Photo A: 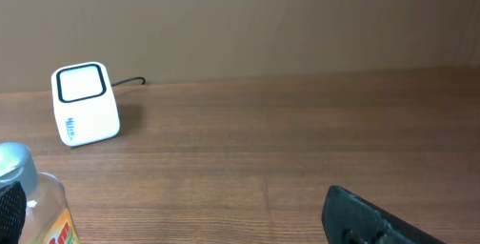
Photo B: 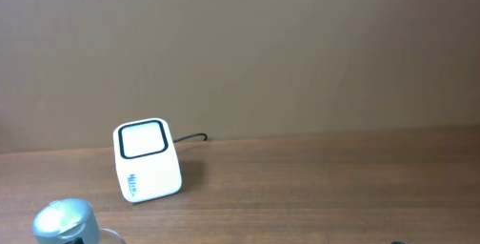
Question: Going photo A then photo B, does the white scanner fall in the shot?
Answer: yes

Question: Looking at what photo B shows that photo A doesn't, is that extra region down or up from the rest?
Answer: up

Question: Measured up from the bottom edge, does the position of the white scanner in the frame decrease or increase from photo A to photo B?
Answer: decrease

